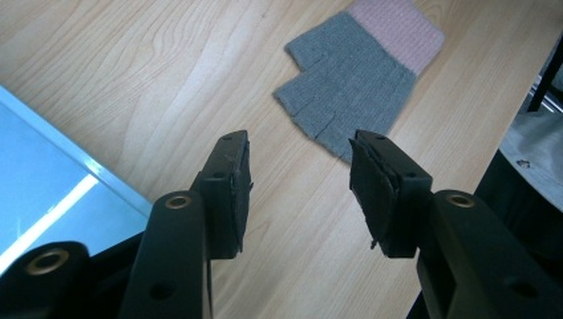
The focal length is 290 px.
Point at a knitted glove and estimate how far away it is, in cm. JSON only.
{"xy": [363, 56], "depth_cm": 25.0}
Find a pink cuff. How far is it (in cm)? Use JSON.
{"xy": [392, 19], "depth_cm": 26.7}
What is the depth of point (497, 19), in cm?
28.9
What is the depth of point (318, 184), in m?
0.223
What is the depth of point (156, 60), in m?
0.223
